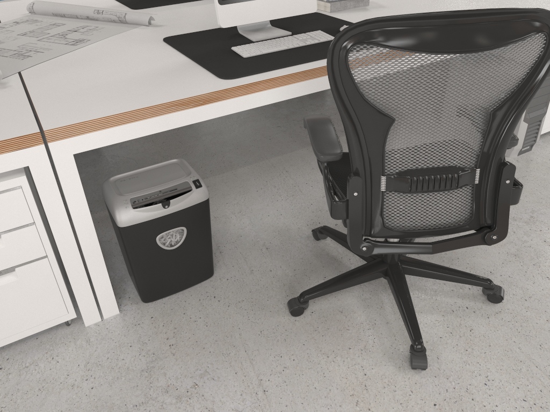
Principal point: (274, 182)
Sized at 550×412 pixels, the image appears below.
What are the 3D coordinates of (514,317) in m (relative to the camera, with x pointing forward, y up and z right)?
(1.69, -0.48, 0.85)

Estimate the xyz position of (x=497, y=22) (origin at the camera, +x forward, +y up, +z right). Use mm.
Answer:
(1102, 369, 516)

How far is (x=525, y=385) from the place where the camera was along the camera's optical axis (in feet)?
4.81

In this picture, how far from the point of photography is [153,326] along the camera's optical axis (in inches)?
67.8

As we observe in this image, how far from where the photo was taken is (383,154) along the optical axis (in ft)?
4.22

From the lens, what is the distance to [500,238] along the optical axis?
4.57 feet

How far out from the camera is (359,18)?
236cm

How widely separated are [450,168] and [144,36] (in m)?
1.55

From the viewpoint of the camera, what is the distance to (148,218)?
162cm

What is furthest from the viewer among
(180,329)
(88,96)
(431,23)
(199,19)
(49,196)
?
(199,19)

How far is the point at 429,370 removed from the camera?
4.99 feet

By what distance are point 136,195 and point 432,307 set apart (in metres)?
1.14

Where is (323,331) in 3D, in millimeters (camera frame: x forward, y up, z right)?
(1672, -528, 171)

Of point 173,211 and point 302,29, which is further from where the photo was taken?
point 302,29

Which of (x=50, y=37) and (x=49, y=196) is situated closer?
(x=49, y=196)

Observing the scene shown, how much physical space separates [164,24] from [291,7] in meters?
0.70

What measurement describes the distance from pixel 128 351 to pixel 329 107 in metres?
2.25

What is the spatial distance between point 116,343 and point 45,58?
118 cm

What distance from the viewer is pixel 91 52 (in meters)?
2.02

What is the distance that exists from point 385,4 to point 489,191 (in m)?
1.60

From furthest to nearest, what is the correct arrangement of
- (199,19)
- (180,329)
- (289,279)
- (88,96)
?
1. (199,19)
2. (289,279)
3. (180,329)
4. (88,96)

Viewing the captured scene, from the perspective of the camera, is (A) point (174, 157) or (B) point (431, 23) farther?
(A) point (174, 157)

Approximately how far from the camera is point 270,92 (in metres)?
1.69
